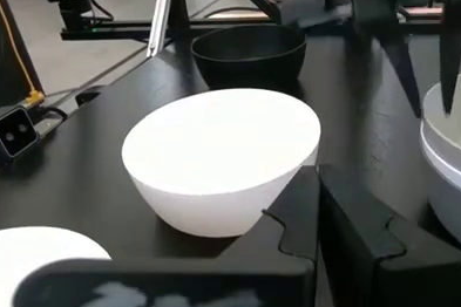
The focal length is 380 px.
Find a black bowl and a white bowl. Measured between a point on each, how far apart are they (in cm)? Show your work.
Black bowl: pixel (265, 67), depth: about 46.8 cm
White bowl: pixel (218, 149), depth: about 37.5 cm
Gap in the image plane: about 10.3 cm
Depth gap = 46.8 - 37.5 = 9.3 cm
Distance = sqrt(gap in the image plane^2 + depth gap^2) = sqrt(10.3^2 + 9.3^2) = 13.9 cm
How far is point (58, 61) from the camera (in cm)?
322.5
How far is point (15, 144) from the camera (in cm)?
40.3
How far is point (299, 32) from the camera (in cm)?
54.3
